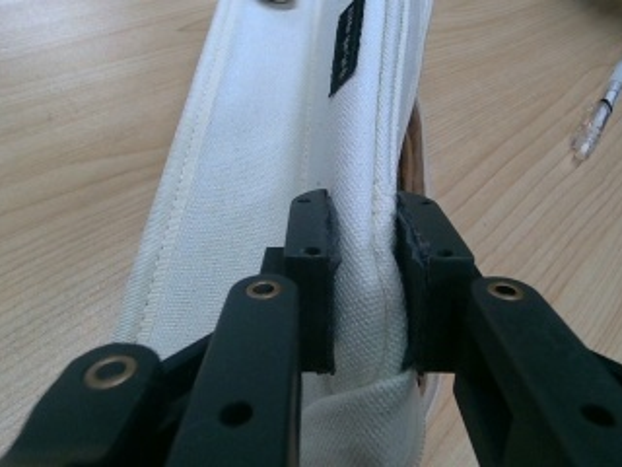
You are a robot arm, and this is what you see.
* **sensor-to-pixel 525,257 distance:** 8.0 inches
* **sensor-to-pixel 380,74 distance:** 4.8 inches
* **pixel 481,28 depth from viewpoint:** 11.8 inches
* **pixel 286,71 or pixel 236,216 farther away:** pixel 286,71
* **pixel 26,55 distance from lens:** 7.9 inches
